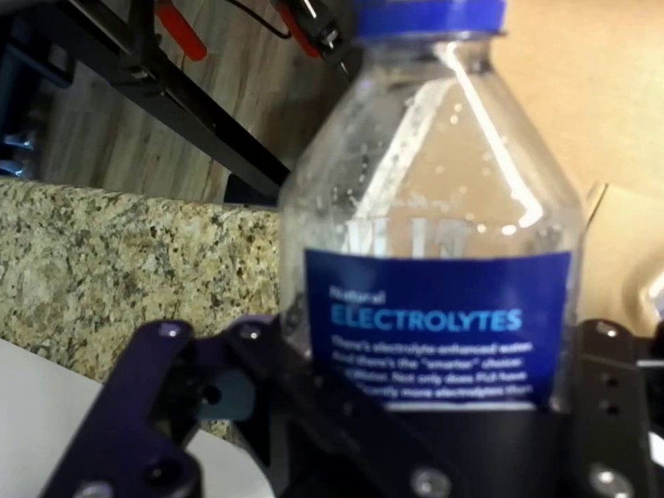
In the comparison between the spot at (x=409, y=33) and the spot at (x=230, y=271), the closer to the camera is the spot at (x=409, y=33).
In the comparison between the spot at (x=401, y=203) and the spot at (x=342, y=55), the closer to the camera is the spot at (x=401, y=203).
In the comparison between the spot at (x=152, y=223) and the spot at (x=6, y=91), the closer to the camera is the spot at (x=152, y=223).
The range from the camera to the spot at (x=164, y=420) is 89 millimeters.
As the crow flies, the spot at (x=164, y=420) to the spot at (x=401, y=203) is 59 millimeters.
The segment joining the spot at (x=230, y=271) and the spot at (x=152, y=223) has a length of 80 millimeters.
